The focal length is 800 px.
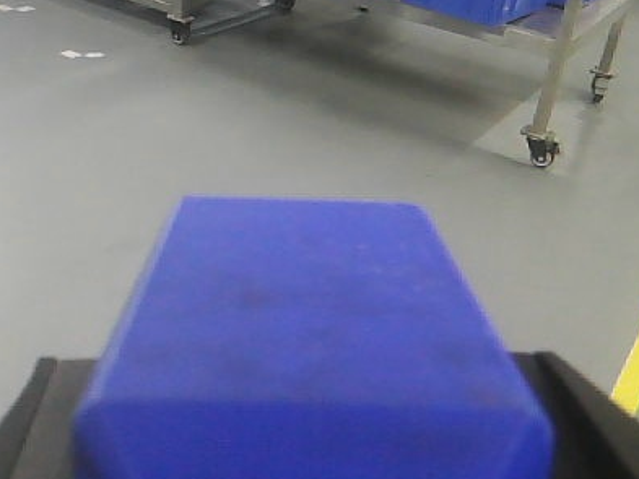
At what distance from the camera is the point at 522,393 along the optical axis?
0.261 feet

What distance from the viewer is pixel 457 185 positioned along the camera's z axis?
225.2 cm

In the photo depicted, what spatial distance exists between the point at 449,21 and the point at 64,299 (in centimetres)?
134.6

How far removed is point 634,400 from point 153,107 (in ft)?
5.301

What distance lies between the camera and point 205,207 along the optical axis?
11.4 centimetres

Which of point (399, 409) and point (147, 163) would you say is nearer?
point (399, 409)

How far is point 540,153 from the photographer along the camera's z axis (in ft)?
7.670

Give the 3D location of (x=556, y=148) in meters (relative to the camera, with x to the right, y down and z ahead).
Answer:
(0.685, -0.265, 2.325)

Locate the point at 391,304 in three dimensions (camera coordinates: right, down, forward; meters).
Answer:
(0.008, 0.007, 0.094)

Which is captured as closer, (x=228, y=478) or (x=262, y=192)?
(x=228, y=478)

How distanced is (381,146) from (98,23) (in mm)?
1367

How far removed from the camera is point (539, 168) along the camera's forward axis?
238.7 cm

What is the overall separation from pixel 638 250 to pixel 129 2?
2286mm

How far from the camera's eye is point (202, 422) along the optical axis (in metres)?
0.074

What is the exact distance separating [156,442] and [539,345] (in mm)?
1718

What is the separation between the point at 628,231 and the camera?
2.125 meters

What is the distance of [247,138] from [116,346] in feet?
7.623

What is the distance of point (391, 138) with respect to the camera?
8.101 ft

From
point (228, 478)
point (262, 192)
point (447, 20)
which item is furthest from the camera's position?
point (447, 20)

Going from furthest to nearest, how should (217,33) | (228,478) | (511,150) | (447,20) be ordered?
(217,33) → (511,150) → (447,20) → (228,478)

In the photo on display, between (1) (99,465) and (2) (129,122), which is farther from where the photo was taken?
(2) (129,122)

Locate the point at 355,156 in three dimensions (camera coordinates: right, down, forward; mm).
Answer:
(106, -245, 2345)

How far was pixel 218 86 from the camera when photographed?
2676 mm
